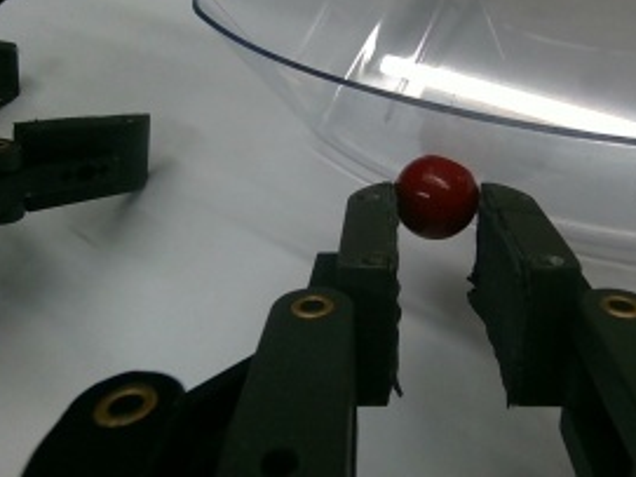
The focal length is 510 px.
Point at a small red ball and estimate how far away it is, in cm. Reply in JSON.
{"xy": [437, 196], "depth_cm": 9.1}
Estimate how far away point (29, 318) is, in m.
0.153
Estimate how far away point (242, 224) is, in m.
0.153
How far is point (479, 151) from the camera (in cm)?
14.6
